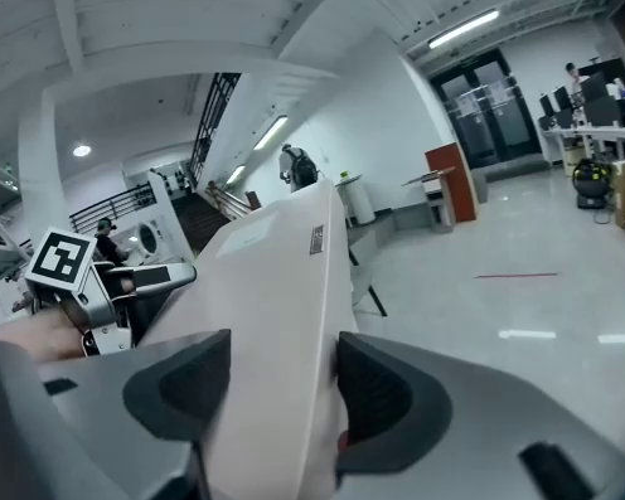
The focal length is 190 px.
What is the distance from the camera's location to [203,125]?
4.06 meters

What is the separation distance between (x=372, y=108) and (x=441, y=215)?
1928 millimetres

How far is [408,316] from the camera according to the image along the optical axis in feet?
4.41

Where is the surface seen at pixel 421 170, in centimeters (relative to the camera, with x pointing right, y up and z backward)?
(166.7, 116.6, -259.4)

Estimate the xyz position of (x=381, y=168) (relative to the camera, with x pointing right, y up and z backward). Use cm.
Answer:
(116.8, 134.5, -297.9)

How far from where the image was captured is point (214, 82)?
2.85 meters

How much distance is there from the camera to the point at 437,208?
7.840 feet

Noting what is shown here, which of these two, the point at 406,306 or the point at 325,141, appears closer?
the point at 406,306

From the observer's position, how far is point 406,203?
2974mm

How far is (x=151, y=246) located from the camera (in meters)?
2.90

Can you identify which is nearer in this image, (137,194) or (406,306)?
(406,306)

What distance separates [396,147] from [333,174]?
4.347 feet

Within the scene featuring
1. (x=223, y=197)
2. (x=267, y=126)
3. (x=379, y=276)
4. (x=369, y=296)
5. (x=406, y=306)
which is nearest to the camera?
(x=406, y=306)

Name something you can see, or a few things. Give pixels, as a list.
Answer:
- beige cardboard sheet [274,271]

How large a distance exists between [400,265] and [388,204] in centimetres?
146.1

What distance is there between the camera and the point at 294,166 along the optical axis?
2604 mm

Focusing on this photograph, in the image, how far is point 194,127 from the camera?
227.63 inches

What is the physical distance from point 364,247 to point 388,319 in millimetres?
1277
